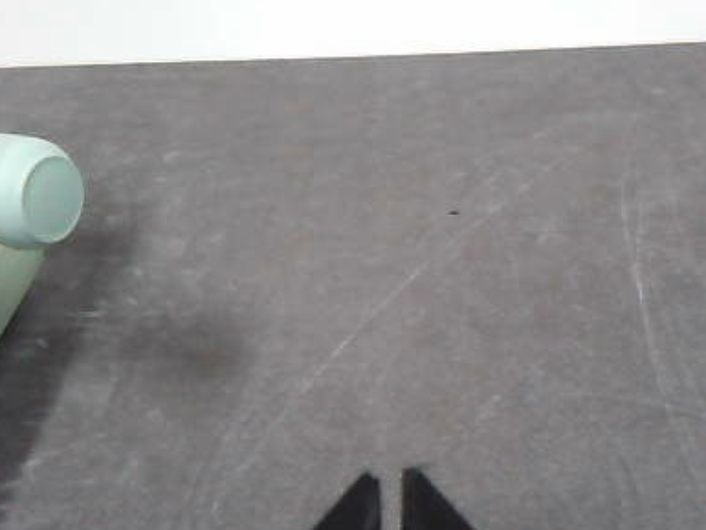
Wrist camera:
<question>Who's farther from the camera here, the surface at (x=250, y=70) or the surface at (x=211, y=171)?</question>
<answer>The surface at (x=250, y=70).</answer>
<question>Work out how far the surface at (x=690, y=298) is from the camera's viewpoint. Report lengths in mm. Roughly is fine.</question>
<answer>Roughly 375 mm.</answer>
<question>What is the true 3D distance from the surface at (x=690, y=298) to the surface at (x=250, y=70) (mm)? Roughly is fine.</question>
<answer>Roughly 422 mm.</answer>
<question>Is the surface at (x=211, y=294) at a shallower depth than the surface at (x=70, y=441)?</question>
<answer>No.</answer>
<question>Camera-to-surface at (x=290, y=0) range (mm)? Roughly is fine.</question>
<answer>Roughly 687 mm.</answer>
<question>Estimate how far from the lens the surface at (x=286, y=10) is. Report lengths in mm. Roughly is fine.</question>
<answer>Roughly 690 mm.</answer>
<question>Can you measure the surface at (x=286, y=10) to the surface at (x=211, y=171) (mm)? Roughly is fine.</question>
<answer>Roughly 235 mm.</answer>
